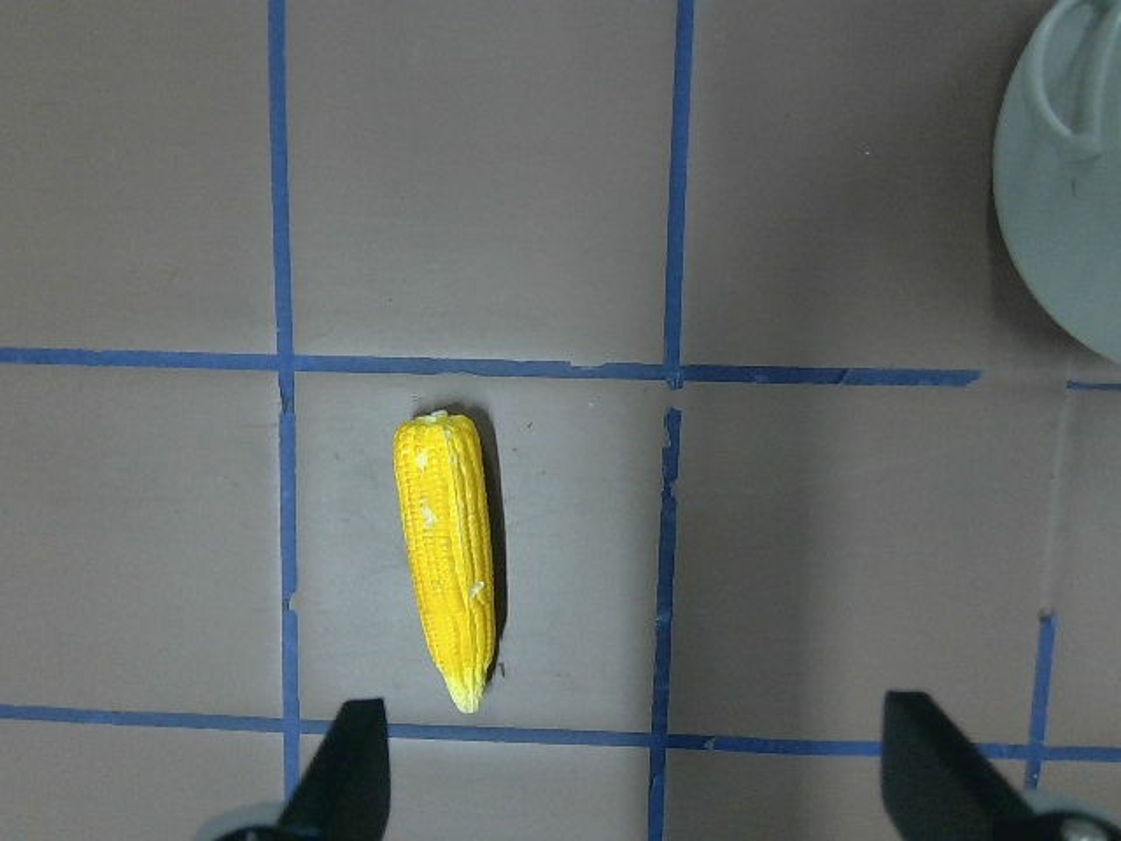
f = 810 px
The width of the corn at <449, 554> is 0.046 m.
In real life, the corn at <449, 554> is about 0.179 m long.
